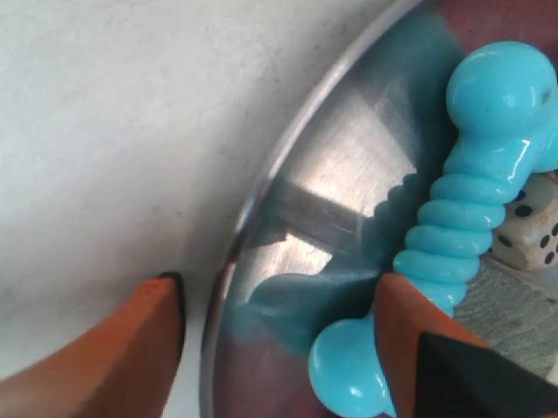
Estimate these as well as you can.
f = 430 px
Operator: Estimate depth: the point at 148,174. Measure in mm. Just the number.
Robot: 105
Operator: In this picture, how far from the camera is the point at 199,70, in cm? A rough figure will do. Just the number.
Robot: 10
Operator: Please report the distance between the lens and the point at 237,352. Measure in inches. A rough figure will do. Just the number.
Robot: 5
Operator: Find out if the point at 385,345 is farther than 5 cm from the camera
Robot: Yes.
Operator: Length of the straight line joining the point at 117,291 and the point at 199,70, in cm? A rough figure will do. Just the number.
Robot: 6
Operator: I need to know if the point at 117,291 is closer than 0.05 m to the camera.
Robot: No.
